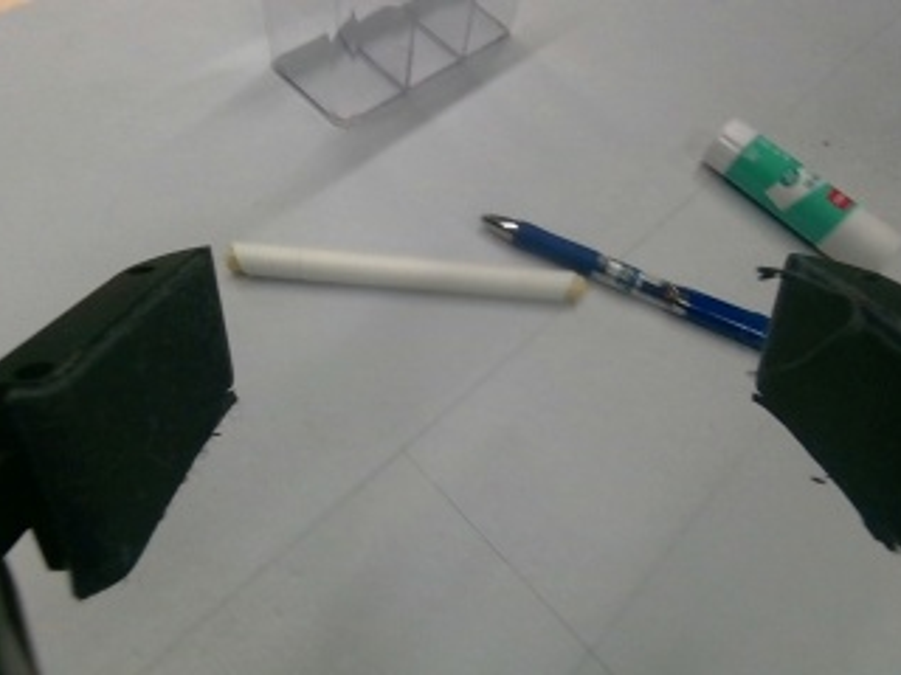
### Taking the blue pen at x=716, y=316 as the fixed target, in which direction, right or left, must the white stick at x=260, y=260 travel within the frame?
Right.

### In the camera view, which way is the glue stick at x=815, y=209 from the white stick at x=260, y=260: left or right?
Right.

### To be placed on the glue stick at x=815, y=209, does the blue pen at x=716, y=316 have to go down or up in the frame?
Up.

